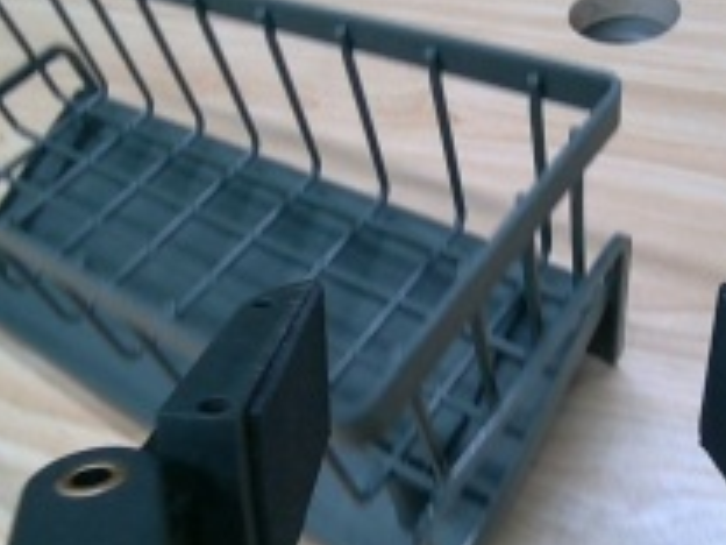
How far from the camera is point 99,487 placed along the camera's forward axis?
0.230 ft

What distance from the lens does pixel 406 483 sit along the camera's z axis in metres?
0.160

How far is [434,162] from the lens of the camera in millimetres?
302

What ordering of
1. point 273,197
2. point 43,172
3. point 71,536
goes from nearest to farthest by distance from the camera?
1. point 71,536
2. point 273,197
3. point 43,172

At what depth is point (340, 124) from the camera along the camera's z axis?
0.331 metres

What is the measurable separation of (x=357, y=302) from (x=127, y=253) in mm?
85

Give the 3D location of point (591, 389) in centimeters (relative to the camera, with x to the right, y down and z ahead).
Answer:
(6.8, 3.5, 21.7)

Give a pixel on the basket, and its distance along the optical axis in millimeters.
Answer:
[242,228], 252 millimeters

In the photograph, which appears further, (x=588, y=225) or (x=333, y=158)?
(x=333, y=158)

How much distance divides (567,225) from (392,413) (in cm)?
18.1

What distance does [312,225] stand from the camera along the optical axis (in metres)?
0.246

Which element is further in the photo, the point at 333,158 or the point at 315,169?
the point at 333,158

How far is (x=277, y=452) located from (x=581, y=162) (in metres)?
0.088

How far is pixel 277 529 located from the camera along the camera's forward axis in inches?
3.13

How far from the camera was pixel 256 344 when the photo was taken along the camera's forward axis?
89mm

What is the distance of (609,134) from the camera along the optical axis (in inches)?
5.74

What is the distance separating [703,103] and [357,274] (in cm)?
16.1

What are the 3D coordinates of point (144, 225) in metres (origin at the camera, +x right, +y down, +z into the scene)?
(-0.072, -0.016, 0.268)
